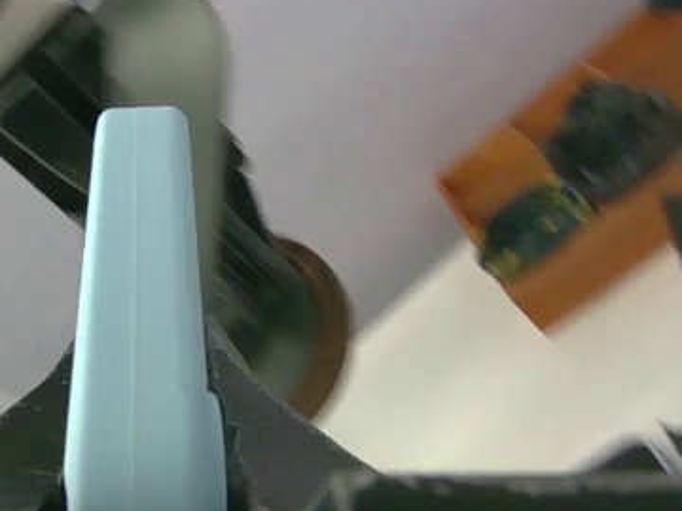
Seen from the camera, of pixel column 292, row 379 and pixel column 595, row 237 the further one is pixel column 595, row 237.
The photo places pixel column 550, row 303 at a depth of 0.64 metres.
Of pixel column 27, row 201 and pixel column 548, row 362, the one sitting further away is pixel column 27, row 201.
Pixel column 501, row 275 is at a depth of 0.64 metres.
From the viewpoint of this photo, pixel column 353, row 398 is 0.77 metres away.
